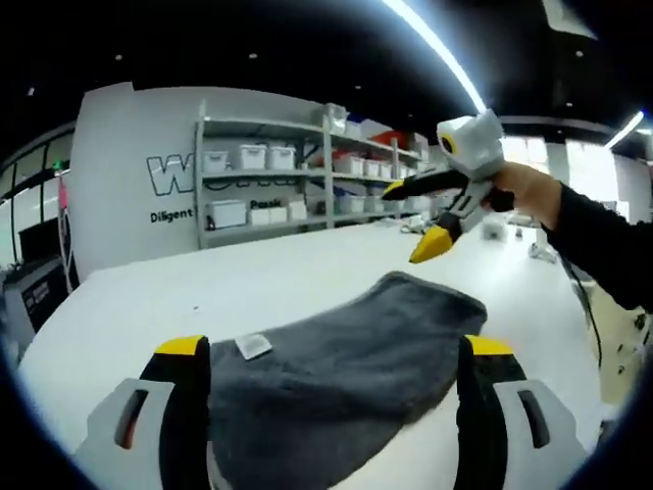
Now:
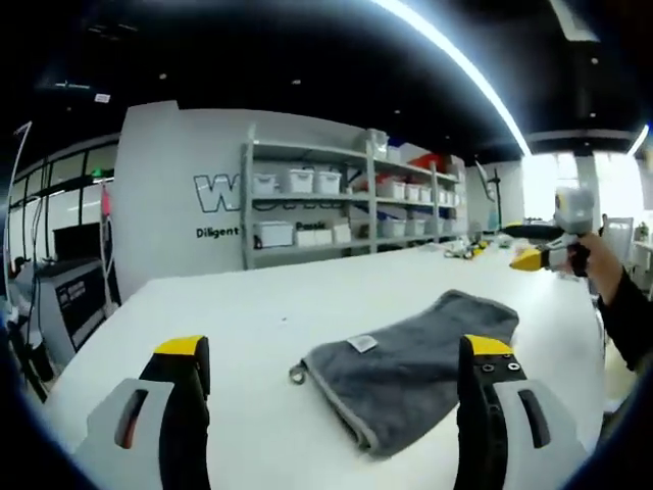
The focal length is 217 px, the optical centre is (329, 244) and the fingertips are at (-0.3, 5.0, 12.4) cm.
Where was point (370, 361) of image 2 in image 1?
[253, 374]
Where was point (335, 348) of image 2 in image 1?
[221, 349]
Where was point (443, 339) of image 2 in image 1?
[371, 342]
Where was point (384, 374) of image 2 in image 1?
[263, 395]
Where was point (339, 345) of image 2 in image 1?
[226, 346]
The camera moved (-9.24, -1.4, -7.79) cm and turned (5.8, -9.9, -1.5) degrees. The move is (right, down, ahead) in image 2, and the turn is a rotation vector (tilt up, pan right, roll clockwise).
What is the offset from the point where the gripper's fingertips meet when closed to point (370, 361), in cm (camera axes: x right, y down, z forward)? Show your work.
Match in image 1: (253, 374)
Lens distortion: too large to triangulate
Estimated depth ≈ 23.1 cm
Right of the camera ≈ 4.9 cm
Down from the camera ≈ 14.2 cm
From the fingertips = (right, down, depth) - fingertips = (4.9, 14.2, 23.1) - (-0.3, 5.0, 12.4) = (5.2, 9.2, 10.7) cm
Between the fingers? no
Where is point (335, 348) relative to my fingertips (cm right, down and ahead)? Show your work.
Match in image 1: (221, 349)
Lens distortion: too large to triangulate
Estimated depth ≈ 26.8 cm
Right of the camera ≈ 0.7 cm
Down from the camera ≈ 14.0 cm
From the fingertips = (right, down, depth) - fingertips = (0.7, 14.0, 26.8) - (-0.3, 5.0, 12.4) = (1.0, 9.0, 14.4) cm
Between the fingers? no
